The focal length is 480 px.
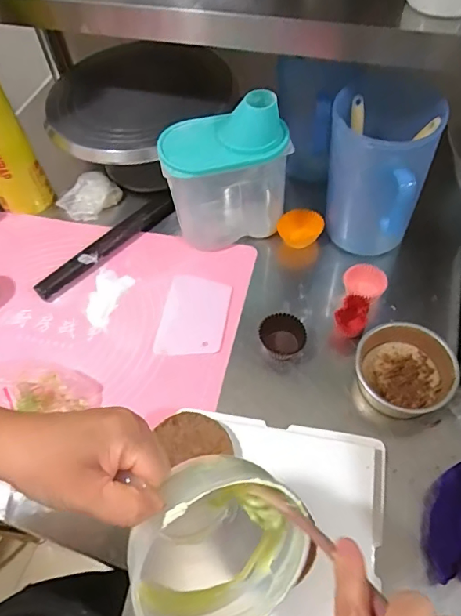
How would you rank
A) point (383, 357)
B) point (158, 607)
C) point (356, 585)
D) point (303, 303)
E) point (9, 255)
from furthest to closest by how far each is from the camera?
point (9, 255) → point (303, 303) → point (383, 357) → point (158, 607) → point (356, 585)

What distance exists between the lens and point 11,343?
64.9 cm

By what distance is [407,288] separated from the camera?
659 mm

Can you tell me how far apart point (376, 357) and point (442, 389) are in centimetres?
8.2

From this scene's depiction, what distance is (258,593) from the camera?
354 millimetres

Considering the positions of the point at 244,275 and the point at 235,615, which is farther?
the point at 244,275

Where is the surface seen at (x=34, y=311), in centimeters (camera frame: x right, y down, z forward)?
(-28.1, 0.5, 68.0)

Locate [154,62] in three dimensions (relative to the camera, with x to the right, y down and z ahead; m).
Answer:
(-0.124, -0.402, 0.775)

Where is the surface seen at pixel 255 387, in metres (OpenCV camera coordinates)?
(0.031, 0.099, 0.596)

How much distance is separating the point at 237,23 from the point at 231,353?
42.0 centimetres

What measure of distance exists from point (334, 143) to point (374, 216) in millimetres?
117

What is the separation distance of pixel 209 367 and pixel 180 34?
0.422 m

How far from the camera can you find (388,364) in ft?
1.910

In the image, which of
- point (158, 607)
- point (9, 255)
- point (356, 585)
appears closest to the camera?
point (356, 585)

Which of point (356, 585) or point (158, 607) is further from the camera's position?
point (158, 607)

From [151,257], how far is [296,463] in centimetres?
36.7

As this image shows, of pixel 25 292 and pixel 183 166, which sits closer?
pixel 183 166

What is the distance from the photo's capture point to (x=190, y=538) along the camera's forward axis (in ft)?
1.264

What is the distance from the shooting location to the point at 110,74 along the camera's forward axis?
2.593ft

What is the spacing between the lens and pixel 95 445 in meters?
0.276

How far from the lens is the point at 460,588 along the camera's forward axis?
464mm

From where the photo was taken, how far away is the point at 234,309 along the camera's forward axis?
648 millimetres

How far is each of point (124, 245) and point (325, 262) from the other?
1.018 ft
